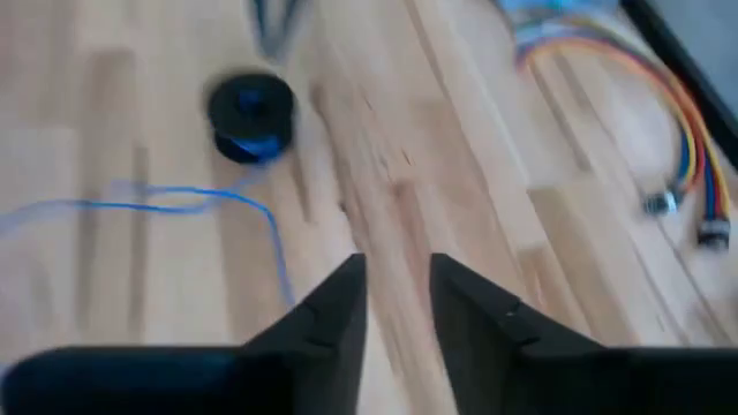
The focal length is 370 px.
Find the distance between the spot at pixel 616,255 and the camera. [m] About 0.334m.
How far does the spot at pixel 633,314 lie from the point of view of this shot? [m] It's roughly 0.312m from the lens.
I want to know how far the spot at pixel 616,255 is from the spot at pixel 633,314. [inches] Somewhere around 2.0in.
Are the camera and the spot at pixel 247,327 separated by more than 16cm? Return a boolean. true
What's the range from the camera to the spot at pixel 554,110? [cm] I'd estimate 39.4cm.
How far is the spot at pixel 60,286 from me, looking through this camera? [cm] The depth is 23.8cm.
